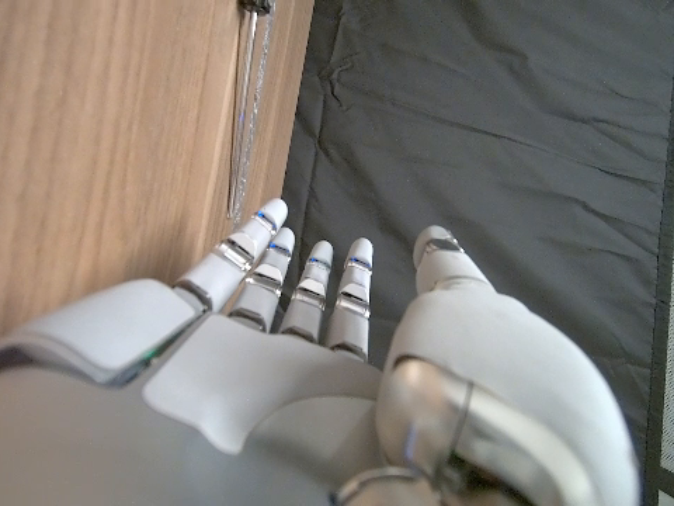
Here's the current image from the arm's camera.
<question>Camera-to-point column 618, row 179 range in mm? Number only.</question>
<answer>686</answer>
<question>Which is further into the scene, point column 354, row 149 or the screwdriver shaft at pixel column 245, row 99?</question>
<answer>point column 354, row 149</answer>
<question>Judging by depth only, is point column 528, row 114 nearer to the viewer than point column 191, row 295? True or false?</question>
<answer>false</answer>
